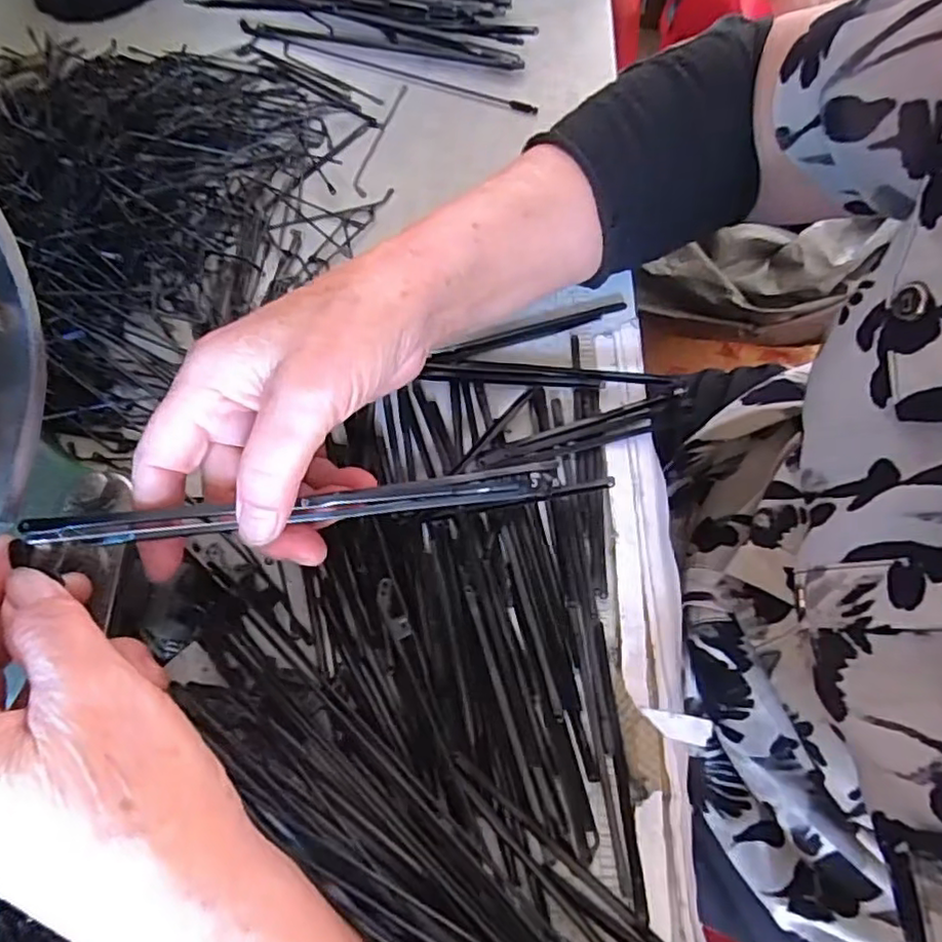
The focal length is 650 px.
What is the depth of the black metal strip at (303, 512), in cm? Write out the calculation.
Edge pixels: (21, 542), (555, 481)
Physical size ≈ 19.4 cm
Size in the image = √((555 - 21)² + (542 - 481)²) = 537 px
Distance = focal length · physical size / size in the image = 650 · 19.4 / 537 = 23.5 cm
